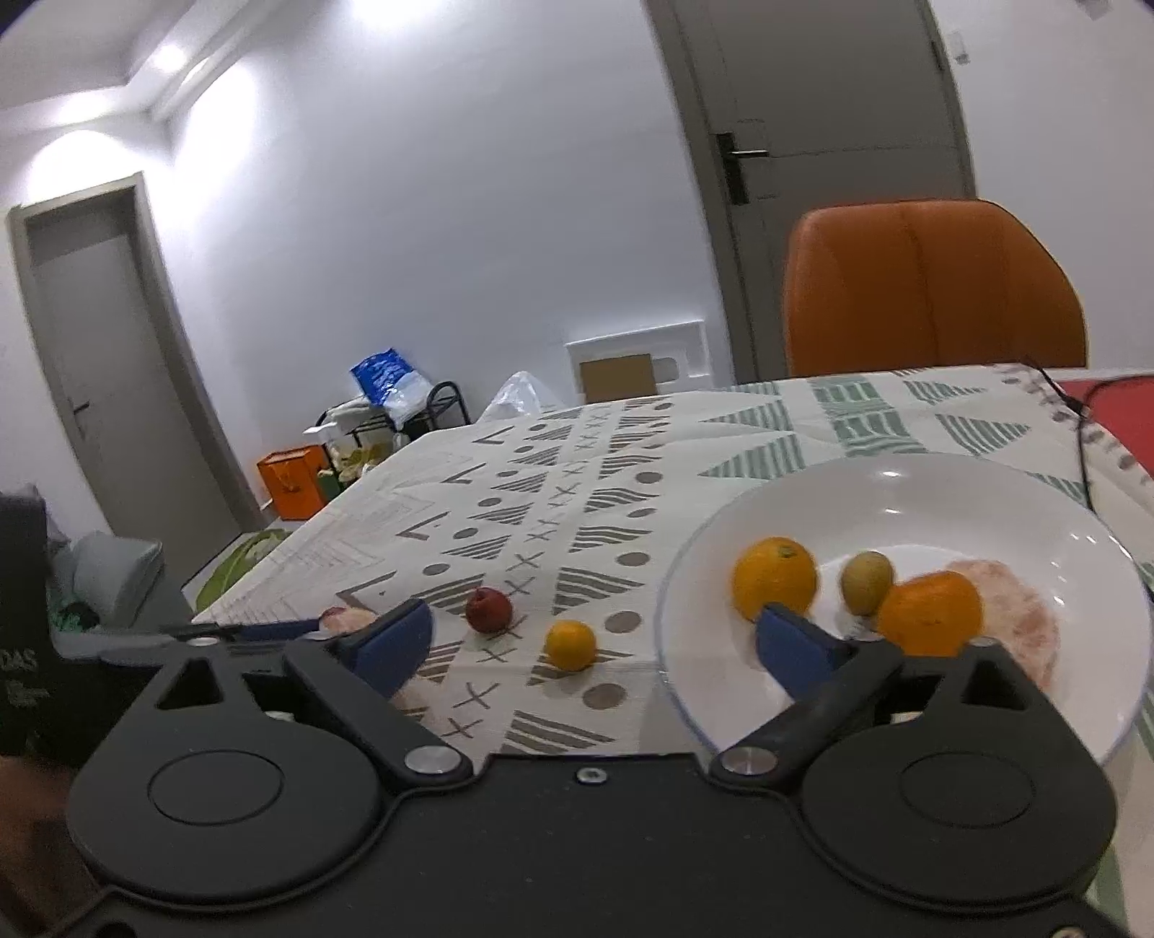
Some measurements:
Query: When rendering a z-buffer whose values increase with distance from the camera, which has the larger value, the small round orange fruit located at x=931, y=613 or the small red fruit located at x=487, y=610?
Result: The small red fruit
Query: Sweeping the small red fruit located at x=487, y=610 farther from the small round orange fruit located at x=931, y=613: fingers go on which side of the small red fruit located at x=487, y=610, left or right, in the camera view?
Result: Right
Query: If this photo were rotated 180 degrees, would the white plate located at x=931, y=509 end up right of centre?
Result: No
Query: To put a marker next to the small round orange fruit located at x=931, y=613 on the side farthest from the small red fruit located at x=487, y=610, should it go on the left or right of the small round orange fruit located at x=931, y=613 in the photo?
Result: Right
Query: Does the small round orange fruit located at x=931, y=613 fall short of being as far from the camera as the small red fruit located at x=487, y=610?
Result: Yes
